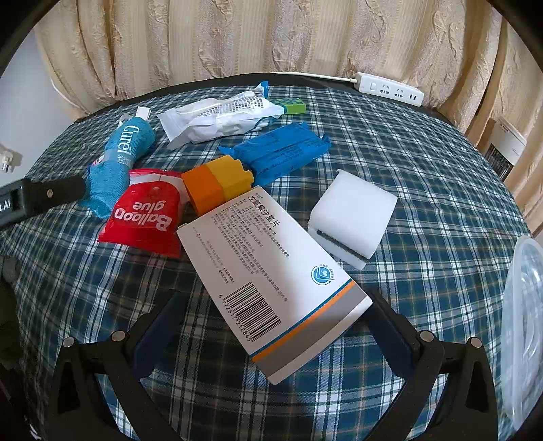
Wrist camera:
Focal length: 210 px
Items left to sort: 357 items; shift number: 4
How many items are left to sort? 357 items
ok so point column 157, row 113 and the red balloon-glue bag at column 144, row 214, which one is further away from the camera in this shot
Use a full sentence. Out of point column 157, row 113 and the red balloon-glue bag at column 144, row 214, the one further from the camera is point column 157, row 113.
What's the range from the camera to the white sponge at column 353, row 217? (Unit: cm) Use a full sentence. The camera sees the white sponge at column 353, row 217 at a depth of 11.4 cm.
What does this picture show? A black gripper reaches toward a white box lying among assorted small items on a table with a checked cloth.
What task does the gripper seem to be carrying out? picking up a box
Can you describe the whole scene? A table covered with a dark checked cloth holds a group of small items, including a white box with a barcode, a red packet, an orange block and a blue object. Black gripper fingers reach in from the bottom of the view. Beige curtains hang behind the table, and a white power strip lies near its far edge.
